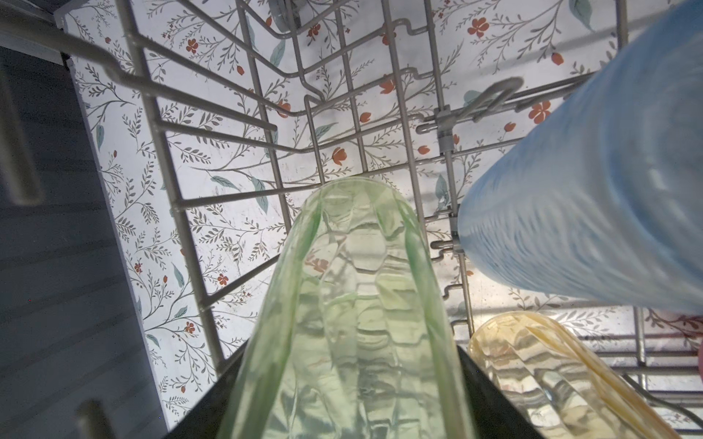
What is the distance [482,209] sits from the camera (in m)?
0.133

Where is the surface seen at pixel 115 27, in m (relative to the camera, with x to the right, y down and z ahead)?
(-0.281, -0.214, 0.292)

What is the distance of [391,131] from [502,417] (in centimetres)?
20.7

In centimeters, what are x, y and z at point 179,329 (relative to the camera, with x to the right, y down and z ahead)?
(-23.3, 13.9, 33.3)

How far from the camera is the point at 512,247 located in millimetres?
106

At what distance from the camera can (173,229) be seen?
31.1 cm

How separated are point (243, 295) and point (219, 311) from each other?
0.149ft

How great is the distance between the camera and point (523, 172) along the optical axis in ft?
0.298

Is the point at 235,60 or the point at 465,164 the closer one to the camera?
the point at 465,164

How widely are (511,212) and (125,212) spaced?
434 millimetres

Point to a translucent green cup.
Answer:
(350, 323)

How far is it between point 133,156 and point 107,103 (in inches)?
2.78

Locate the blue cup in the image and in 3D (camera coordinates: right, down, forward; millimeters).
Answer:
[590,190], at (57, -7, 59)

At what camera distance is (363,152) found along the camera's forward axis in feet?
0.779

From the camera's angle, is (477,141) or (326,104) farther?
(326,104)

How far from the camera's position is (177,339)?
33.7 centimetres

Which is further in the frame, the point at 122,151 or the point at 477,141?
the point at 122,151

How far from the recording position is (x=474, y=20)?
200 millimetres

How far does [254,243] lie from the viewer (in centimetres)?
28.4
